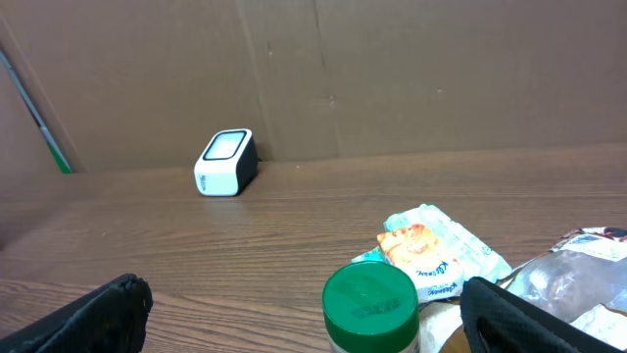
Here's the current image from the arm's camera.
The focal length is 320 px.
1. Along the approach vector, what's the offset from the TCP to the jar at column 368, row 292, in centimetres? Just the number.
9.3
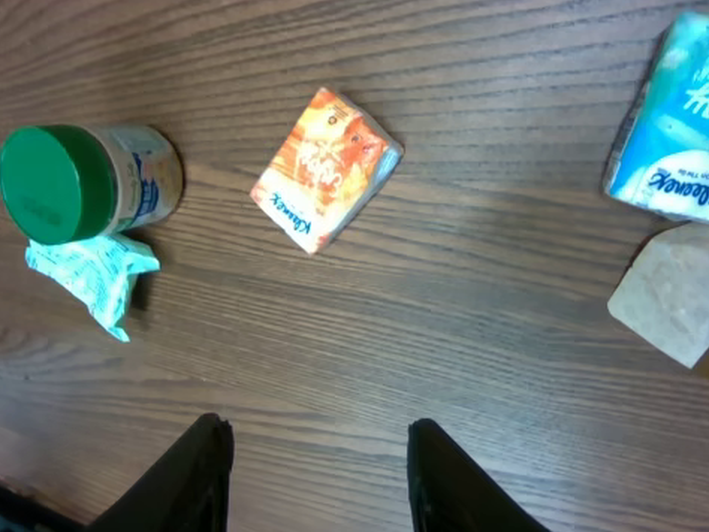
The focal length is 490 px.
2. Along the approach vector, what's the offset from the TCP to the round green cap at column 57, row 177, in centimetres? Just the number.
18.0
